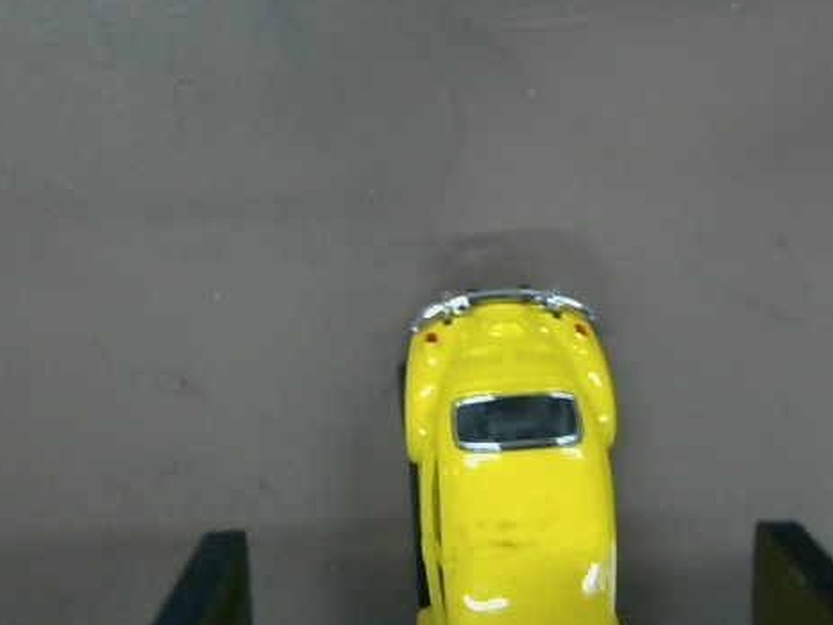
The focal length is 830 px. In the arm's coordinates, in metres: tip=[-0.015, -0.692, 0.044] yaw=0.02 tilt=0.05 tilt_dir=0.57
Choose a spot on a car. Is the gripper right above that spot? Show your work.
Car: pixel (512, 534)
Where the gripper would land: (494, 539)
Error right in the picture ≈ 0.003 m
Error up in the picture ≈ 0.001 m
Picture right, in the arm's axes = (cos(yaw), sin(yaw)) = (cos(0.02), sin(0.02)) = (1.000, 0.020)
Picture up, in the arm's axes = (-sin(yaw), cos(yaw)) = (-0.020, 1.000)
Move = error right × picture right + error up × picture up = 0.003 × (1.000, 0.020) + 0.001 × (-0.020, 1.000) = (0.003, 0.001) m
New position = tip + move = (-0.015, -0.692) + (0.003, 0.001) = (-0.012, -0.691) m
Distance to move = √(0.003² + 0.001²) = 0.003 m
Lined up (within 0.02 m)? 0.003 < 0.02, so yes
